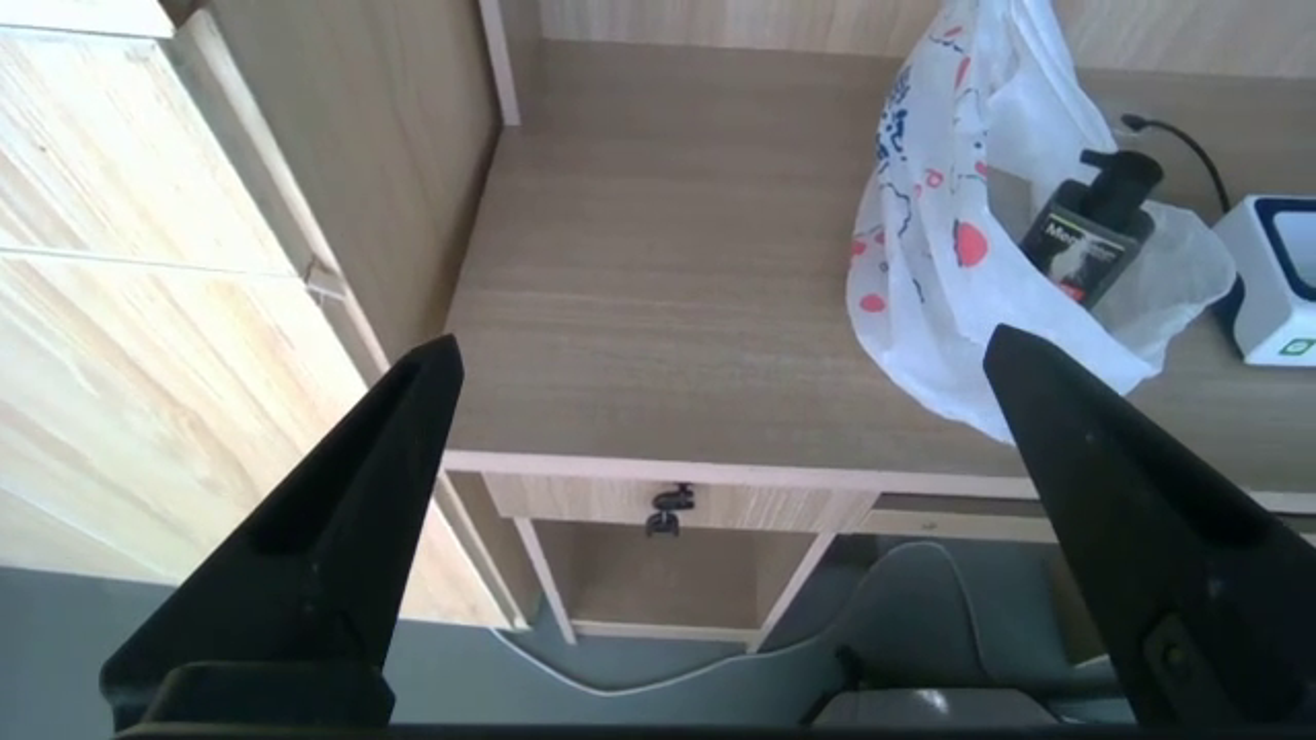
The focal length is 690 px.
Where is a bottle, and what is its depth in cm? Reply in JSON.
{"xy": [1090, 233], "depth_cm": 41.4}
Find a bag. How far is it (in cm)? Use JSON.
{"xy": [967, 81], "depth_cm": 42.4}
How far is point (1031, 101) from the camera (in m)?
0.532
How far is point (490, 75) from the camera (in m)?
0.563
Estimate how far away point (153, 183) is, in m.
0.306
